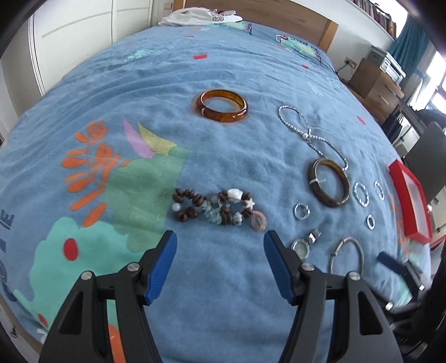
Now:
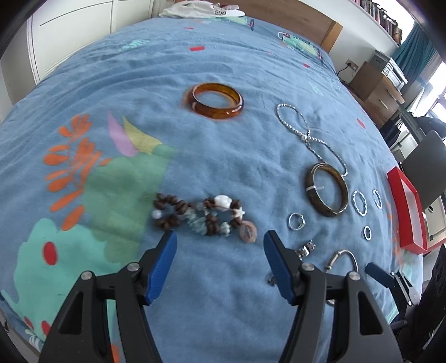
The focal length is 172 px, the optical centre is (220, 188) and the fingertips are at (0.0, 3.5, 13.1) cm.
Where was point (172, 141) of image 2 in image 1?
[186, 144]
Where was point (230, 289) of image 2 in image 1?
[244, 273]
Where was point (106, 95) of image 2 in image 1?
[119, 103]
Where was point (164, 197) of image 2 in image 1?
[182, 191]
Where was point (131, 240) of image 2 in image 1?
[153, 231]
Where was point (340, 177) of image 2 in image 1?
[341, 170]
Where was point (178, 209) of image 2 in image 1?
[195, 202]
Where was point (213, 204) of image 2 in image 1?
[226, 196]
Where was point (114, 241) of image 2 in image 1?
[136, 234]
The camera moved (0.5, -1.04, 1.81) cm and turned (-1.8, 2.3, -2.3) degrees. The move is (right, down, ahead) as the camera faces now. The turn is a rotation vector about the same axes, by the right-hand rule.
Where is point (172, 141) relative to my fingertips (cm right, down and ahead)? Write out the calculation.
Match in image 1: (186, 144)
Lens distortion: small
Corrected for the turn = (186, 144) rotated by (1.8, -2.3, 2.3) degrees = (180, 136)
Shift in x = 180 - 172 = 8 px, too small to triangulate
Estimated depth: about 16.5 cm
Right of the camera: about -4.9 cm
Down from the camera: about -4.7 cm
From the fingertips = (right, down, depth) - fingertips = (-4.9, -4.7, 16.5) - (0.0, 3.5, 13.1) = (-4.9, -8.2, 3.4) cm
Between the fingers? no
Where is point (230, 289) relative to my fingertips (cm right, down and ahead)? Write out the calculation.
Match in image 1: (244, 273)
Lens distortion: too large to triangulate
Estimated depth: about 12.1 cm
Right of the camera: about 0.7 cm
Down from the camera: about 8.1 cm
From the fingertips = (right, down, depth) - fingertips = (0.7, 8.1, 12.1) - (0.0, 3.5, 13.1) = (0.7, 4.6, -1.0) cm
Between the fingers? no
